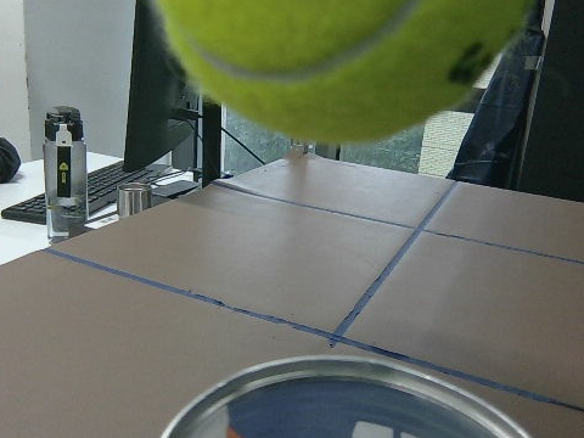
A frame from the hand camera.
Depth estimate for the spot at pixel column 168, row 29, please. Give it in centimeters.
Approximately 11.7 centimeters.
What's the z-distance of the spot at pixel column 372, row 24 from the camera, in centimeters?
The depth is 9.8 centimeters.
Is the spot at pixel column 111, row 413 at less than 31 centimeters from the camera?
no
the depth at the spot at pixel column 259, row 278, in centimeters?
About 69.6 centimeters.
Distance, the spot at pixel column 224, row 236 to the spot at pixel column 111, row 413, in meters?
It comes to 0.406 meters.
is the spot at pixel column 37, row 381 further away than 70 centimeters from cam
no
